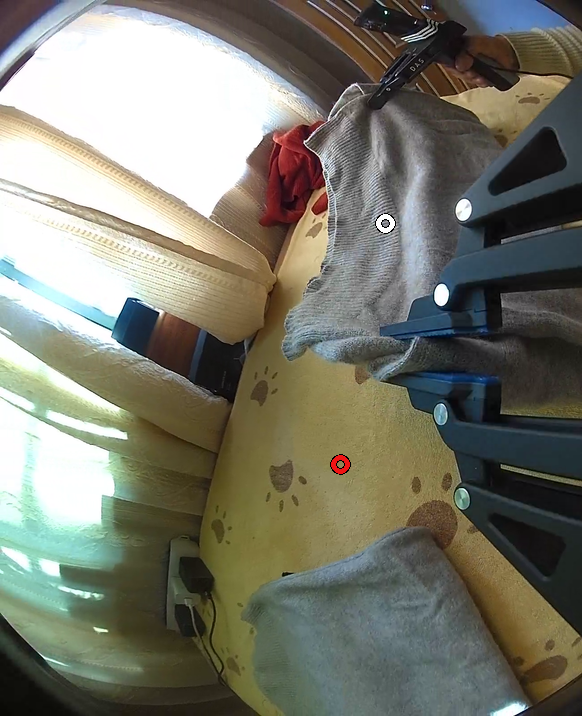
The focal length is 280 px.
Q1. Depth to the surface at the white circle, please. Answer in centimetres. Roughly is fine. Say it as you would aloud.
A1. Seventeen centimetres.

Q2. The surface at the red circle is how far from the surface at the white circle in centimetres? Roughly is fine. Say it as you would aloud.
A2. Twenty-one centimetres.

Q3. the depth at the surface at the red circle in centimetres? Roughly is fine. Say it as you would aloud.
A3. Twenty-five centimetres.

